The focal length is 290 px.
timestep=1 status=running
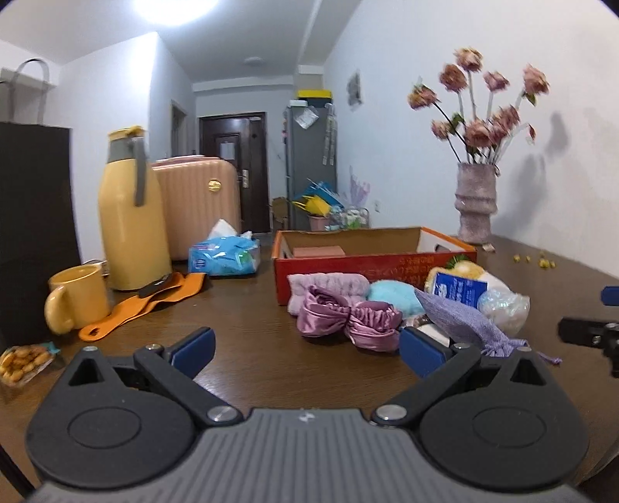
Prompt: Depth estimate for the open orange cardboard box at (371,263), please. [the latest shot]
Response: Around 405 mm.

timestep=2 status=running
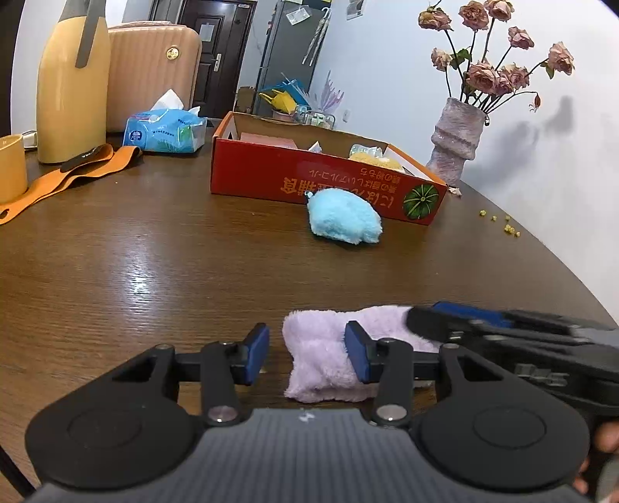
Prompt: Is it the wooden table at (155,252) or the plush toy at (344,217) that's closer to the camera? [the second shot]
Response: The wooden table.

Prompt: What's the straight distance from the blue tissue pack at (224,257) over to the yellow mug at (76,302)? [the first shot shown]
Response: Around 289 mm.

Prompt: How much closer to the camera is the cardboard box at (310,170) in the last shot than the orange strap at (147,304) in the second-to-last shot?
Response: 73 mm.

